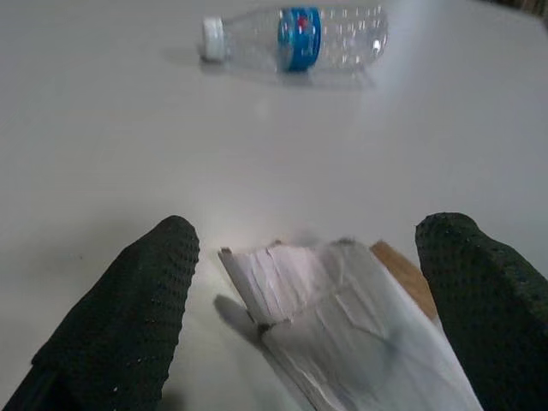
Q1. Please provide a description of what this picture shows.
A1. The picture shows two dark, textured gripper fingers on either side of a crumpled, whitish, paper-like item with a brown part, above a pale surface on which a clear plastic bottle with a white cap and a blue label lies in the background.

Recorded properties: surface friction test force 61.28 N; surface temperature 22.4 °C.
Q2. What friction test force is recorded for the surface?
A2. 61.28 N

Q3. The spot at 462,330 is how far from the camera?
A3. 7.7 centimetres

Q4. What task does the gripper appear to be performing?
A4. The gripper appears to be picking up or placing a crumpled, whitish, paper-like item on a pale surface.

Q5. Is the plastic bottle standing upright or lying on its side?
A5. The plastic bottle is lying on its side.

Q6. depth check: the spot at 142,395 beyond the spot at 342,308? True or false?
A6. False

